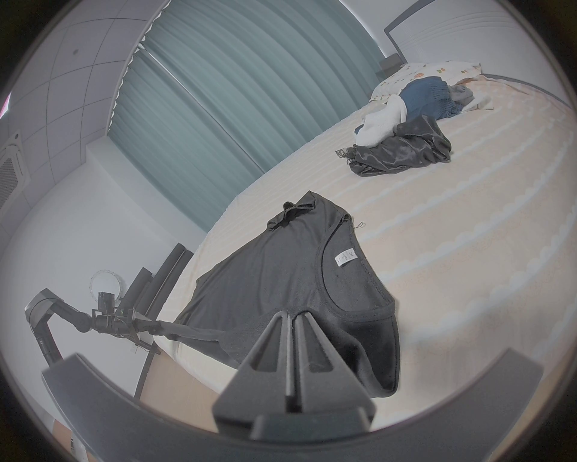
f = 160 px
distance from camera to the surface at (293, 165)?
About 0.884 metres.

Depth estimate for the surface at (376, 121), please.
About 0.292 metres.

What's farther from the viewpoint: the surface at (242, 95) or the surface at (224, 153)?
The surface at (224, 153).

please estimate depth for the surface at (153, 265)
About 1.767 metres.

